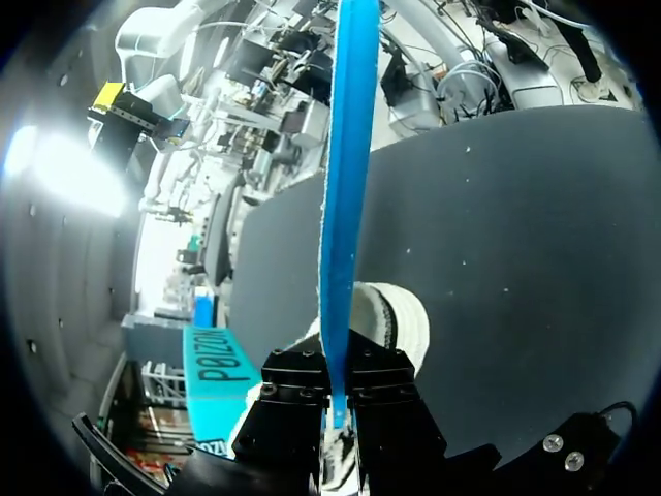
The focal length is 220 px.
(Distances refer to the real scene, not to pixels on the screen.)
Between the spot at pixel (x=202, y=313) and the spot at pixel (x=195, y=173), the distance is 219.7 centimetres.
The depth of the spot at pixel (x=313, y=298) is 27.0 centimetres.
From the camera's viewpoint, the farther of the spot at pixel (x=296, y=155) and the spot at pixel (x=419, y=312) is the spot at pixel (x=296, y=155).
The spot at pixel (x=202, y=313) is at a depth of 123.0 centimetres.
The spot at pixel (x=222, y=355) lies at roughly 41.3 centimetres from the camera.
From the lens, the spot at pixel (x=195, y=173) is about 241.6 centimetres away.
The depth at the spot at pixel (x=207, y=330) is 54.5 centimetres.
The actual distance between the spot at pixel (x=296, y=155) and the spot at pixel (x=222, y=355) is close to 210.9 centimetres.
